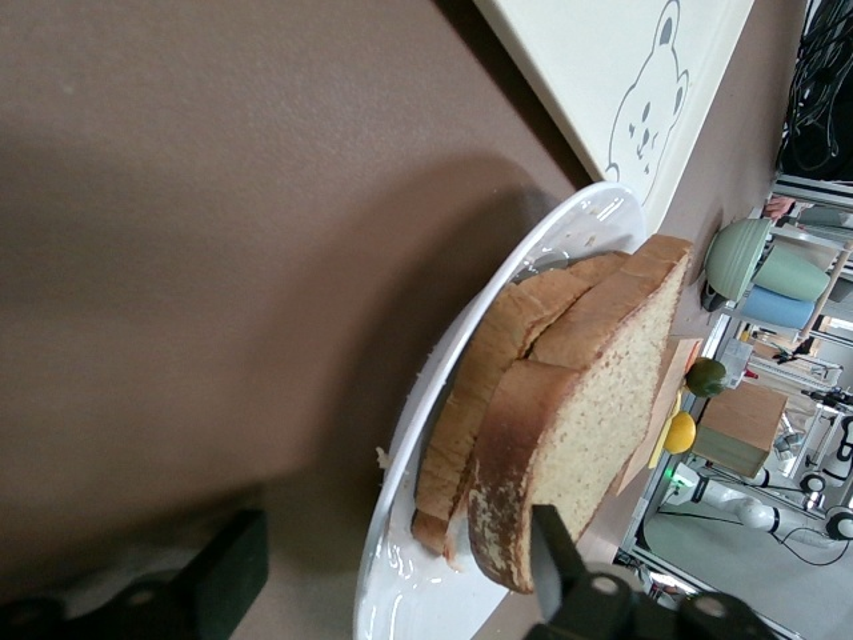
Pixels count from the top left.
In a list sorted by increasing x-coordinate, would an object exactly at the image centre come after or before the cutting board seen at (627,72)?
before
Moving the cutting board seen at (627,72) which way, right or left, would make it more off-centre in the picture?
right
